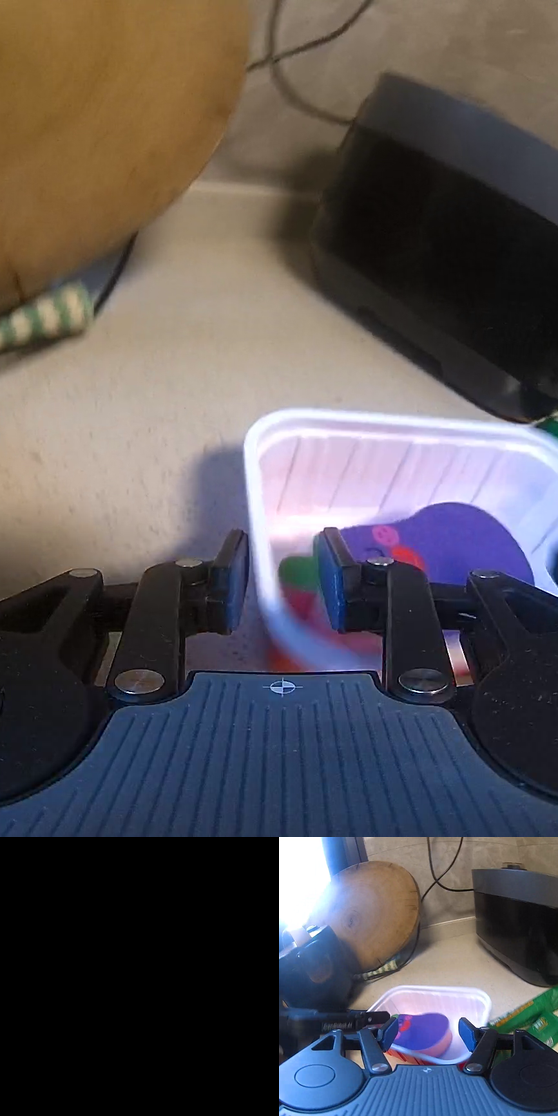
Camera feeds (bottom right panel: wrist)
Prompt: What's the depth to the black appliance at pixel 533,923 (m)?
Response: The depth is 0.214 m.

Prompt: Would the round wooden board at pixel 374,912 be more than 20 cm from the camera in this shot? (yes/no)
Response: Yes

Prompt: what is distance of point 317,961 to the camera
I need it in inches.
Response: Close to 10.6 in.

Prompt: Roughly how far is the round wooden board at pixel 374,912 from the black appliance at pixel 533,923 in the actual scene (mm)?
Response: Estimated: 368 mm.

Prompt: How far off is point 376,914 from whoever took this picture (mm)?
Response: About 396 mm.

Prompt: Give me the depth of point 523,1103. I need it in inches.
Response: I'd say 1.2 in.

